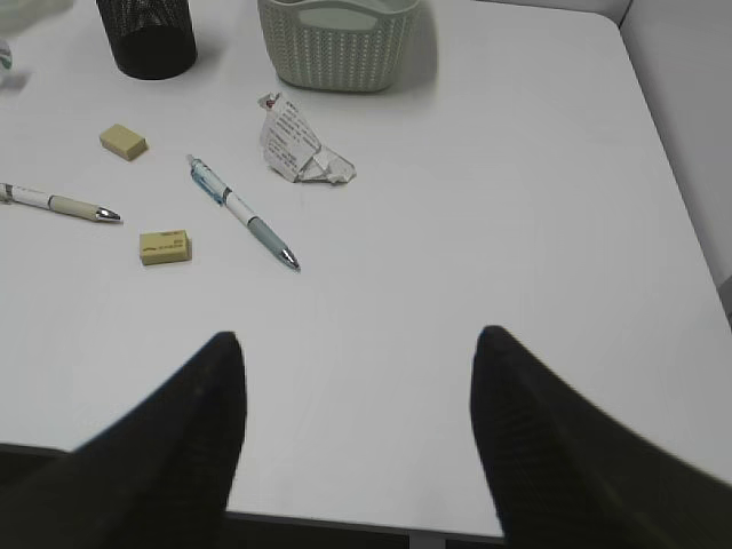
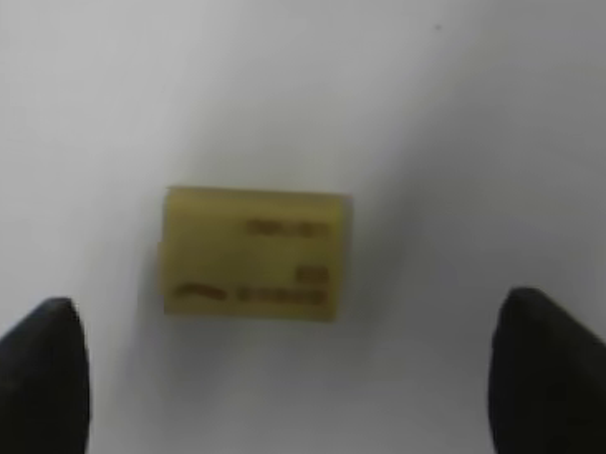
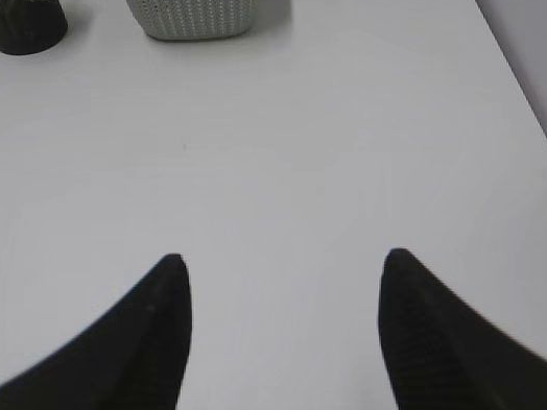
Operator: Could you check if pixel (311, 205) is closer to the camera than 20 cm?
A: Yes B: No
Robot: B: No
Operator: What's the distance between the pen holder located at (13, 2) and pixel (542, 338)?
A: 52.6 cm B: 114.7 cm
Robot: A: 52.6 cm
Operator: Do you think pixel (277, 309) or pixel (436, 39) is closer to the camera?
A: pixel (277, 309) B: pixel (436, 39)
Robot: A: pixel (277, 309)
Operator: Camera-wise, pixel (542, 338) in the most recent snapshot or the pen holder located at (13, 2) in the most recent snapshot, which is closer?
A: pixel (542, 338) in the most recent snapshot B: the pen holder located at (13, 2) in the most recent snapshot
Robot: A: pixel (542, 338) in the most recent snapshot
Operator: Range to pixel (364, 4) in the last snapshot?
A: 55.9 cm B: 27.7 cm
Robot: A: 55.9 cm
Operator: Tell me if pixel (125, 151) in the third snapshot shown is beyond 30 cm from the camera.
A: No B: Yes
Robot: B: Yes
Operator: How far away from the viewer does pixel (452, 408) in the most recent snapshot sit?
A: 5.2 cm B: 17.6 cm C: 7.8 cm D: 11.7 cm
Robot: C: 7.8 cm
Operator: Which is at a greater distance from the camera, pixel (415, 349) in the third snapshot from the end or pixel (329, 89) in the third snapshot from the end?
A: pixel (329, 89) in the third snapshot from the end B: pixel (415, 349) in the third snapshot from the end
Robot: A: pixel (329, 89) in the third snapshot from the end
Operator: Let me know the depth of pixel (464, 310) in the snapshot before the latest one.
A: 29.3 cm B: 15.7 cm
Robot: B: 15.7 cm
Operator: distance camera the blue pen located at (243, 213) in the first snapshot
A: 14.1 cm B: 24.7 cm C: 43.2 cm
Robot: C: 43.2 cm
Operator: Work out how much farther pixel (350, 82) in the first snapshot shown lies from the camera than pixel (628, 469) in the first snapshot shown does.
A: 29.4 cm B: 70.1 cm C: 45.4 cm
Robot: C: 45.4 cm
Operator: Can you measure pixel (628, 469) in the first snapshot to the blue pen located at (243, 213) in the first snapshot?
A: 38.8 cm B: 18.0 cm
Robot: A: 38.8 cm
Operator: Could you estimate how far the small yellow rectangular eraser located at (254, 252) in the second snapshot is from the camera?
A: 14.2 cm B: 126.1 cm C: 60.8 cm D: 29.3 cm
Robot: A: 14.2 cm
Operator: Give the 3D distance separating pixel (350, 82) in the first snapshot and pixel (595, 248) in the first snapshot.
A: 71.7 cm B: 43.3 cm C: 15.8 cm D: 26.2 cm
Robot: D: 26.2 cm
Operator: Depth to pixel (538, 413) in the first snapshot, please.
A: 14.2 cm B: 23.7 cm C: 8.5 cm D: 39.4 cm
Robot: C: 8.5 cm
